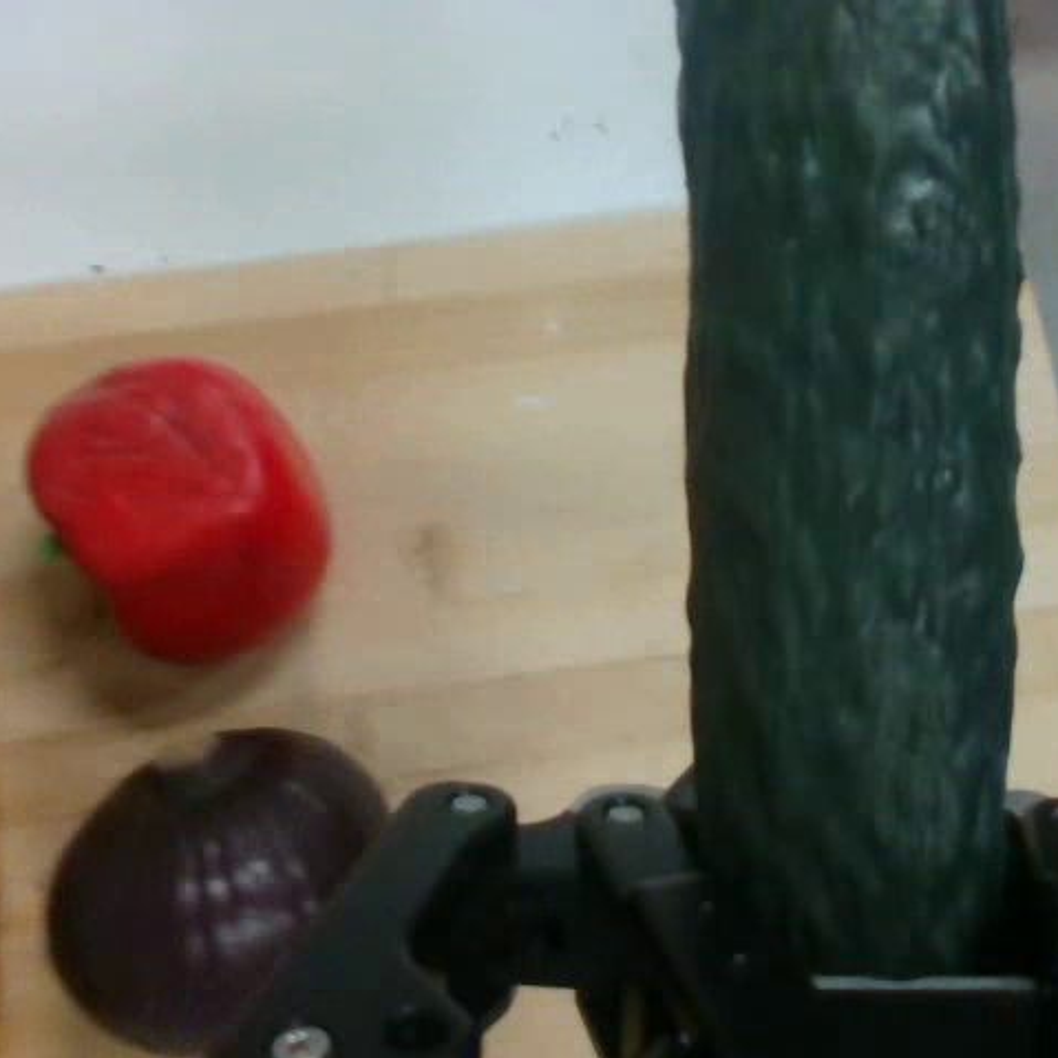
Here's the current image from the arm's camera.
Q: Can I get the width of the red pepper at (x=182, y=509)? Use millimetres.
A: Maybe 63 mm.
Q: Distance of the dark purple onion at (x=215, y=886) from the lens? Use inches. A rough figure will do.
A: 12 in from the camera.
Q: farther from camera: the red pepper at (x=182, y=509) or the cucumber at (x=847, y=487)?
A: The red pepper is farther.
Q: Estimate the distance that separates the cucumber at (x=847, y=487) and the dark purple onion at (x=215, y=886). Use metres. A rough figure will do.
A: Roughly 0.22 m in a straight line.
